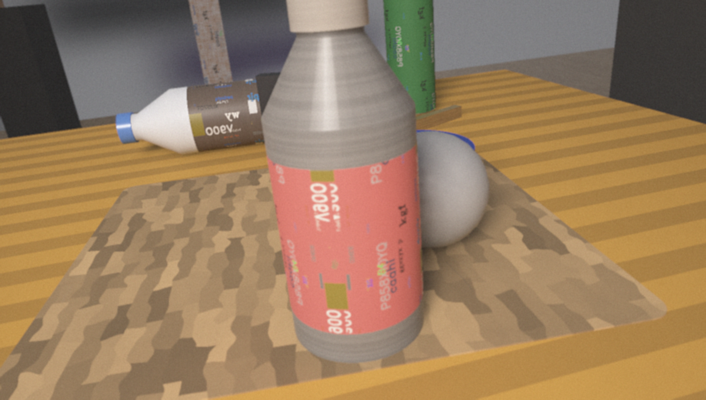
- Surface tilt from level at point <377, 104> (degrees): 59
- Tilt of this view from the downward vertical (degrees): 67
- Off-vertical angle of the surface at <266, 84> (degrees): 0
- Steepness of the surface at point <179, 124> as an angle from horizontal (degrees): 82
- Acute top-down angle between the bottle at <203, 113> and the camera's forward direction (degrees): 81
